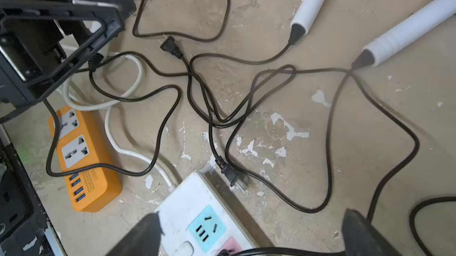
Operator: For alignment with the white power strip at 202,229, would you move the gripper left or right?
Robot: Left for the white power strip at 202,229.
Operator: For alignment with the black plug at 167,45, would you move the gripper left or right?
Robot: Left for the black plug at 167,45.
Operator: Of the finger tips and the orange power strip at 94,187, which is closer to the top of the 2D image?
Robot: The orange power strip at 94,187 is nearer the top of the 2D image than the finger tips.
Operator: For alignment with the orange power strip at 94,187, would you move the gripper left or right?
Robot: Left for the orange power strip at 94,187.
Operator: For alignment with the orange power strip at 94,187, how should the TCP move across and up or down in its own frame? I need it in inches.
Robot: Go 8.1 in left and 5.9 in down.
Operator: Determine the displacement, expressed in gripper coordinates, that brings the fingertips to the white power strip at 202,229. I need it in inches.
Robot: The gripper should go 2.2 in left, 6.4 in down and 4.4 in forward.
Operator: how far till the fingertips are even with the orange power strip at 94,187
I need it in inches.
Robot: Roughly 6.1 in.
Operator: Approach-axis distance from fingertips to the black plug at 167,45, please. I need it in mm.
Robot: 340 mm from the fingertips.
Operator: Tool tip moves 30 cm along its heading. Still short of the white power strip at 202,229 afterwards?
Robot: no
